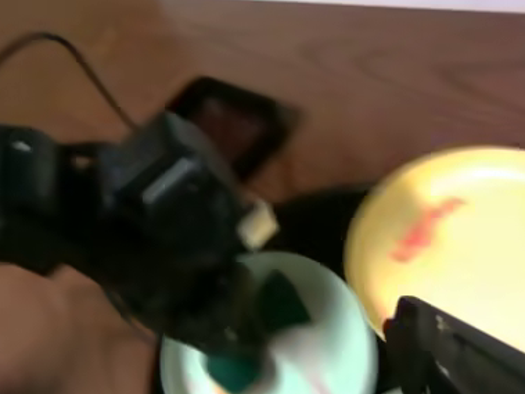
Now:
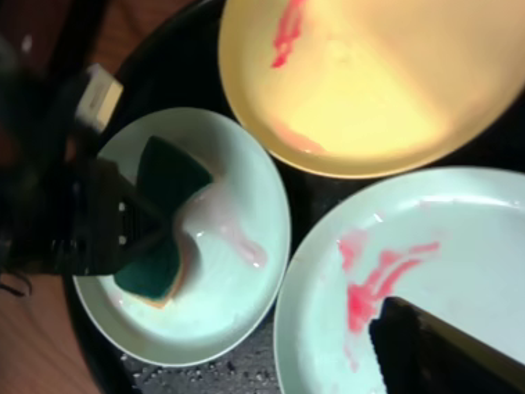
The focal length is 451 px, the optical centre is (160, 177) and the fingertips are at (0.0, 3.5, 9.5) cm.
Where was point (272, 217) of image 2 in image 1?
[353, 377]
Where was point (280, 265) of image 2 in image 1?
out of view
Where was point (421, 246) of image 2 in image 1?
out of view
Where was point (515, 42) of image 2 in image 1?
out of view
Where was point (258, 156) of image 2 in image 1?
[357, 321]
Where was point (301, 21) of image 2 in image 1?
[431, 235]
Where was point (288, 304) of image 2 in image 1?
out of view
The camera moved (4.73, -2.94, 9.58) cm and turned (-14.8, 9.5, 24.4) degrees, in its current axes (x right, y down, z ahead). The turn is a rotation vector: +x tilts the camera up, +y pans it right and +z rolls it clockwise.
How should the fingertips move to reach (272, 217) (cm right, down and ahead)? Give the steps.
In image 1: (353, 377)
Lens distortion: small
Corrected for the turn = (353, 377) rotated by (14.8, -9.5, -24.4) degrees = (298, 175)
Disparity in y = 175 − 217 = -42 px
Pixels from centre = 175 − 177 = -2 px
Depth = (focal length × move down − pixels from centre × move ahead) / disparity = (451 × (-2.94) − (-2) × 9.58) / (-42) = (-1325.94 − (-19.16)) / (-42) = -1306.78 / (-42) = 31.1 cm
Right of the camera = (x − centre x) × depth / focal length = (272 − 160) × 31.1 / 451 = 7.7 cm
Down from the camera = (y − centre y) × depth / focal length = (217 − 177) × 31.1 / 451 = 2.8 cm
Offset = (right, down, depth) − fingertips = (7.7, 2.8, 31.1) − (0.0, 3.5, 9.5) = (7.7, -0.7, 21.6) cm
If I closed now, would that point be between the fingertips? no
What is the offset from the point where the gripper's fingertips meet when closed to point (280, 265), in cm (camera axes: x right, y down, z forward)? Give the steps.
In image 1: out of view, so can't triangulate
Depth by eye ≈ 29.0 cm
Right of the camera = (x − centre x) × depth / focal length = (280 − 160) × 29.0 / 451 = 7.7 cm
Down from the camera = (y − centre y) × depth / focal length = (265 − 177) × 29.0 / 451 = 5.7 cm
Offset = (right, down, depth) − fingertips = (7.7, 5.7, 29.0) − (0.0, 3.5, 9.5) = (7.7, 2.2, 19.5) cm
If I closed now, would that point be between the fingertips? no
